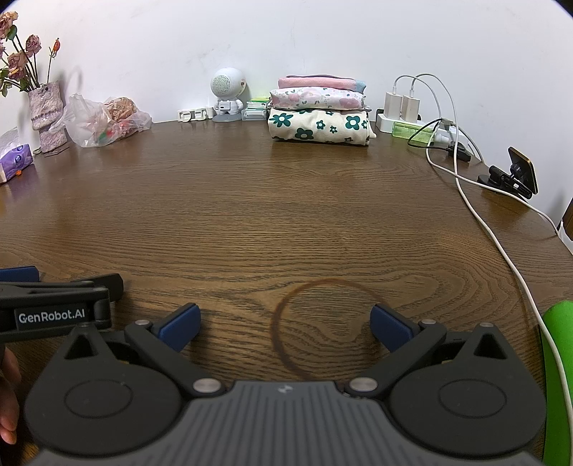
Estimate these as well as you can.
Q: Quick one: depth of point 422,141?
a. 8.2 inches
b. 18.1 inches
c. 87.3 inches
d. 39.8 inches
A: b.
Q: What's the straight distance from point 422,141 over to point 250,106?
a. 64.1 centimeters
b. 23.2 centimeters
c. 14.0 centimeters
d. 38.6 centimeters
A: d.
